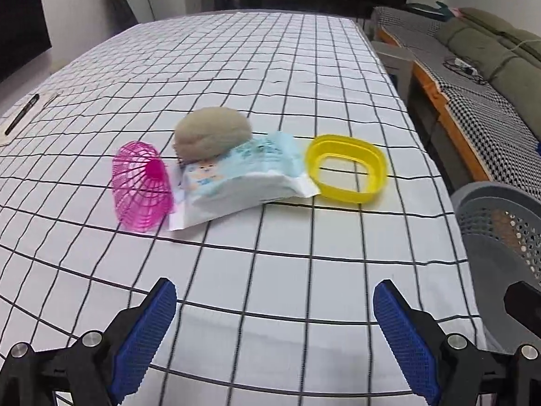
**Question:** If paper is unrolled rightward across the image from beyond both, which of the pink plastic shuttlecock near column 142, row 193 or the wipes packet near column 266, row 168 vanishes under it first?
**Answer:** the pink plastic shuttlecock

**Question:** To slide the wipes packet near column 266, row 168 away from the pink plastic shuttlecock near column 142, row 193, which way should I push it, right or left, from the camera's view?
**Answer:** right

